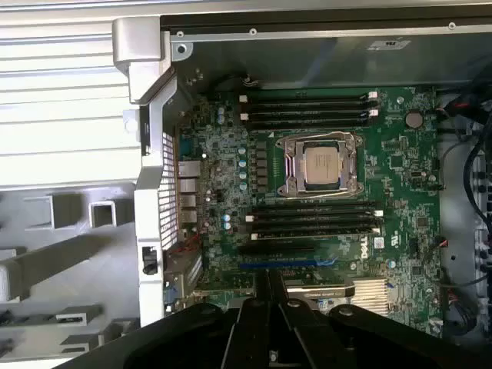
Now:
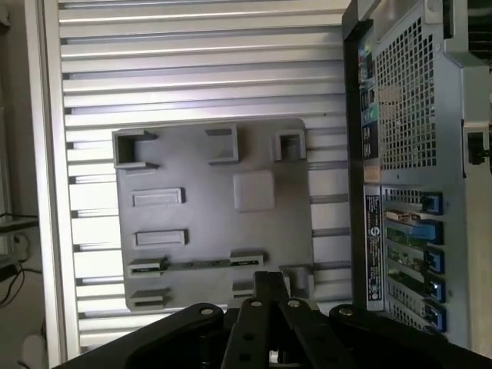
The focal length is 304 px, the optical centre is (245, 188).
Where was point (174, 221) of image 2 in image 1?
hidden
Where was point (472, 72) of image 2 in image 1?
[143, 194]
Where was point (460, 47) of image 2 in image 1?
[155, 162]
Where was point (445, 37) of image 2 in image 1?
[143, 154]
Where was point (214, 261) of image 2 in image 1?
[51, 315]
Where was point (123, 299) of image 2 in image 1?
out of view
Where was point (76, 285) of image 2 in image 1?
out of view
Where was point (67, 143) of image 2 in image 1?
out of view
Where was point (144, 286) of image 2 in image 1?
out of view
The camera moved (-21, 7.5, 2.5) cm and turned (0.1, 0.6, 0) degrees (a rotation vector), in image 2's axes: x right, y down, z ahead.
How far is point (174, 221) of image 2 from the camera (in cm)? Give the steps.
In image 1: hidden, so can't triangulate
Depth by eye ≈ 34.2 cm
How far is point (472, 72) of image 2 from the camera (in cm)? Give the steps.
In image 1: (143, 194)
Lens distortion: small
With the camera's turn undone = (143, 194) rotated by (-0.1, -0.6, 0) degrees = (139, 195)
Parallax in x = 139 - 472 = -333 px
Pixels from centre = 139 - 245 = -106 px
Depth = (focal length × move right - pixels from centre × move ahead) / parallax = (304 × (-21) - (-106) × 2.5) / (-333) = (-6384 - (-265)) / (-333) = -6119 / (-333) = 18.4 cm
